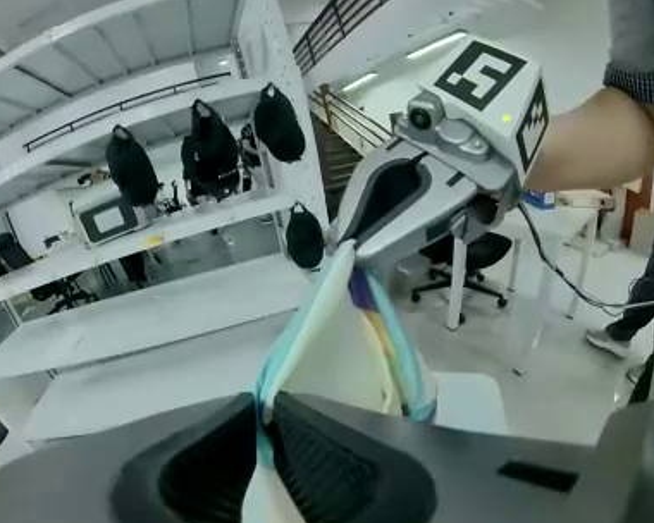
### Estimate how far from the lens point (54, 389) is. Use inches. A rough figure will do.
Approximately 39 in.

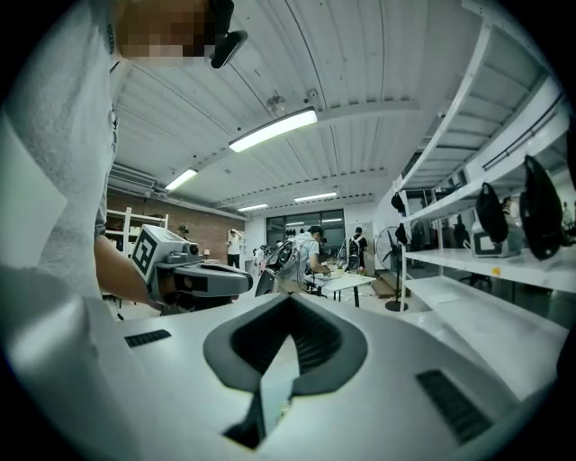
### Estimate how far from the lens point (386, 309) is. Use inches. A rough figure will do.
Approximately 72 in.

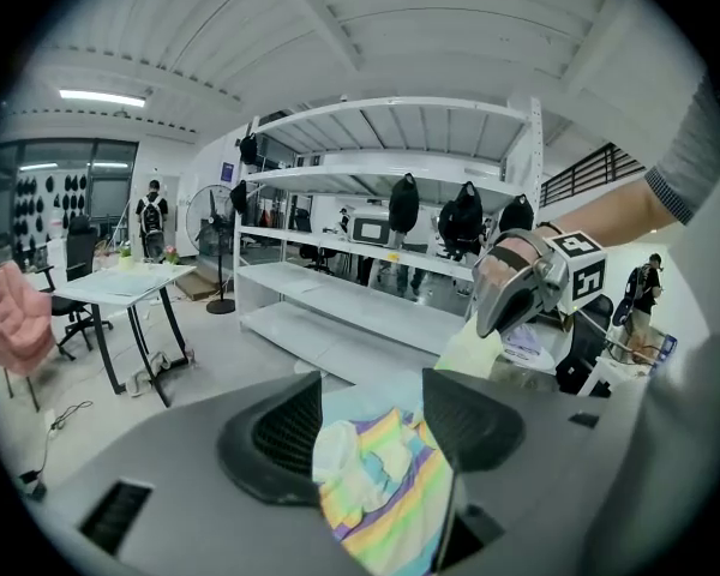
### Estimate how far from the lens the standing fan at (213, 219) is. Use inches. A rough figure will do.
Approximately 61 in.

